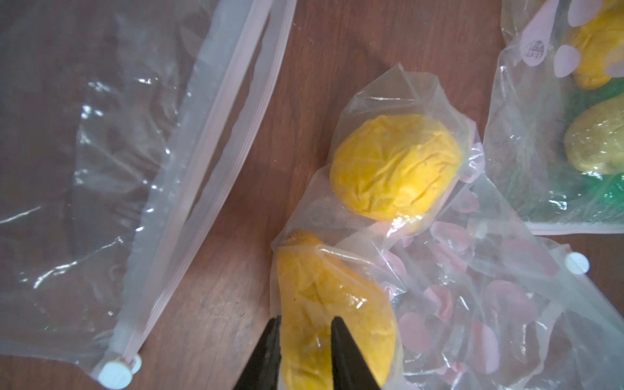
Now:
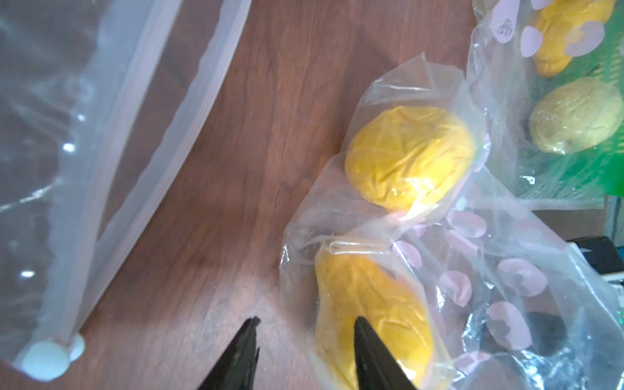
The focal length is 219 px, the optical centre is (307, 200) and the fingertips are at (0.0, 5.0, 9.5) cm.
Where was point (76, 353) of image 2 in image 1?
[135, 368]
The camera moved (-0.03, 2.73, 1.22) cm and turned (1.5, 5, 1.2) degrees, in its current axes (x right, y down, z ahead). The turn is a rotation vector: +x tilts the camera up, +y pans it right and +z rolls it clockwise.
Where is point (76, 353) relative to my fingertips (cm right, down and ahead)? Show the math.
In image 1: (135, 368)
Lens distortion: small, but non-square pixels can throw off triangulation
Estimated depth ≈ 9.2 cm
Right of the camera ≈ -9.8 cm
Down from the camera ≈ 6.0 cm
From the fingertips = (right, down, depth) − fingertips = (-9.8, 6.0, 9.2) − (0.0, 5.0, 9.5) = (-9.8, 1.0, -0.3) cm
Between the fingers? no
